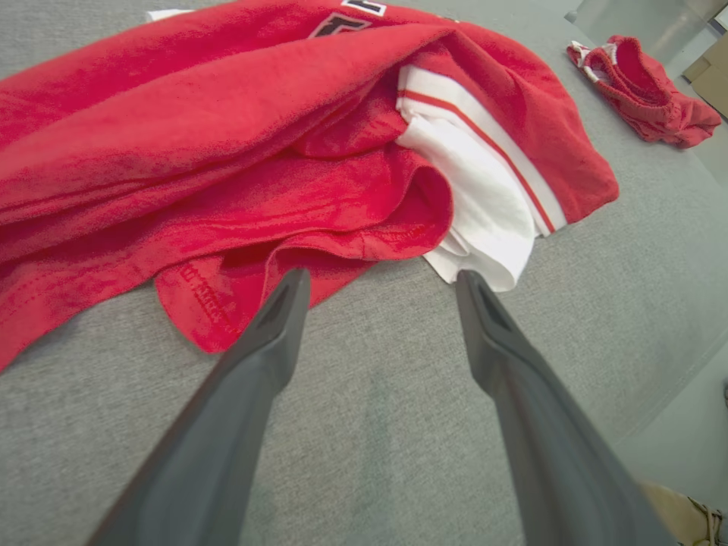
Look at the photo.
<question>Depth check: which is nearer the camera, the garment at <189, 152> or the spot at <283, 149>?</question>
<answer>garment at <189, 152></answer>
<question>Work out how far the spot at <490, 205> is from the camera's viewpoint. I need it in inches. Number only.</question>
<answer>7.1</answer>
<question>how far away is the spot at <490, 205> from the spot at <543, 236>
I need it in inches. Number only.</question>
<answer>3.6</answer>
